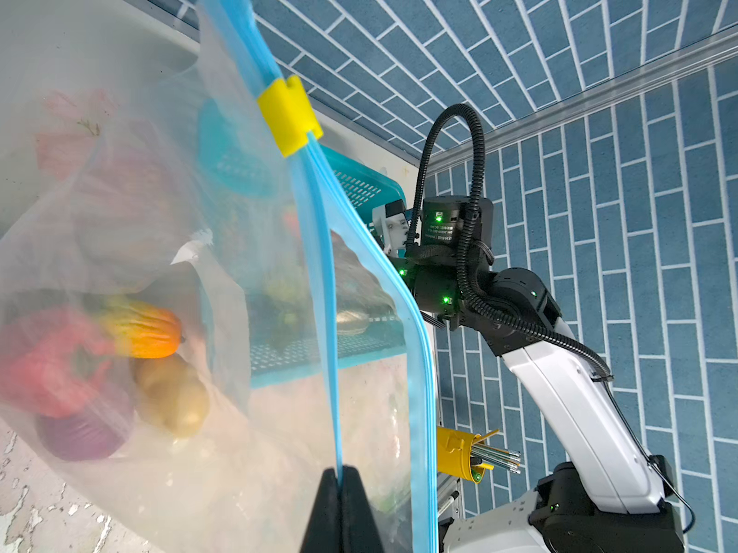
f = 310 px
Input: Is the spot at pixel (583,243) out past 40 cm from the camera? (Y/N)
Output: Y
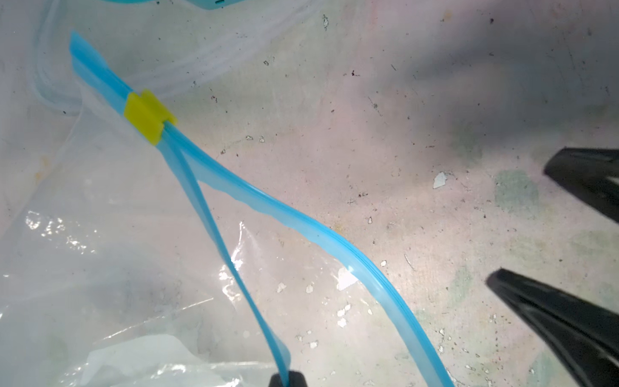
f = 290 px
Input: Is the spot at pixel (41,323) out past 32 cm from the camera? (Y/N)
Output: N
